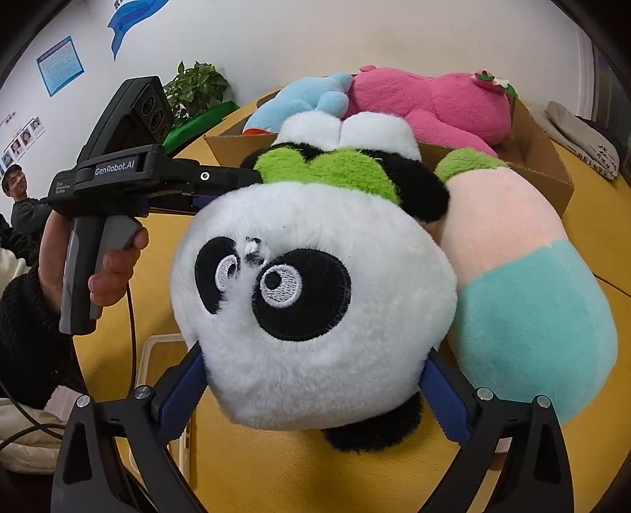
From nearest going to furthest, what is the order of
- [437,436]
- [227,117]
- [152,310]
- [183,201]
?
[437,436], [183,201], [152,310], [227,117]

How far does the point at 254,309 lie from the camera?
0.094 m

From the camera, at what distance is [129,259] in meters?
0.151

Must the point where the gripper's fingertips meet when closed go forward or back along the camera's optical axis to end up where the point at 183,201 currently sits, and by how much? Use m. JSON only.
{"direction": "forward", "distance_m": 0.060}

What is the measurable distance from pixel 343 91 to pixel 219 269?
1.057ft

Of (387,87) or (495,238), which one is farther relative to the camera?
(387,87)

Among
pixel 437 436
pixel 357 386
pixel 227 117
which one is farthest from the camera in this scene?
pixel 227 117

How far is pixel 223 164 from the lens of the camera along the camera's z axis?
319 millimetres

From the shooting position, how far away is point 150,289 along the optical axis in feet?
0.920

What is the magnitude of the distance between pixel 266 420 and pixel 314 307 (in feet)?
0.197

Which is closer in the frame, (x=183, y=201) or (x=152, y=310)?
(x=183, y=201)

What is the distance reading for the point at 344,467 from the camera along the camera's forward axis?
12.7 centimetres

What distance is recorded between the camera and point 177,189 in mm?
119

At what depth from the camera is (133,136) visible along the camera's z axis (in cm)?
11.5

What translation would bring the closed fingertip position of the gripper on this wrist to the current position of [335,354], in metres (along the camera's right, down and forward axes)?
(0.008, -0.004, -0.038)

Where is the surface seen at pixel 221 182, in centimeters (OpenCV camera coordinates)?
(-5.0, -5.0, 12.1)

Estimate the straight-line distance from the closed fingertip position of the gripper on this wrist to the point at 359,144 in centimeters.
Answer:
12.5

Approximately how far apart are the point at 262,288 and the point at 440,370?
79 millimetres

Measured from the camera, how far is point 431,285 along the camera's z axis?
0.096 m

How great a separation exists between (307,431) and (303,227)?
0.479ft

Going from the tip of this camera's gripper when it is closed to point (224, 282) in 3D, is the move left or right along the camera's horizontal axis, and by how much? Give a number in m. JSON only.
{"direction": "left", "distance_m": 0.037}

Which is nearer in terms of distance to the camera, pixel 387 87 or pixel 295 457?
pixel 295 457

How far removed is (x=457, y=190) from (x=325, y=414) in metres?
0.149

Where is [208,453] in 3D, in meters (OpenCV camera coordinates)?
(-0.089, 0.154, 0.149)

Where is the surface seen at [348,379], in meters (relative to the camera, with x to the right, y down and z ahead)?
(0.014, 0.044, 0.091)

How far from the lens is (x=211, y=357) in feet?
0.316

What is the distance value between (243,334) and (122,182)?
104 mm
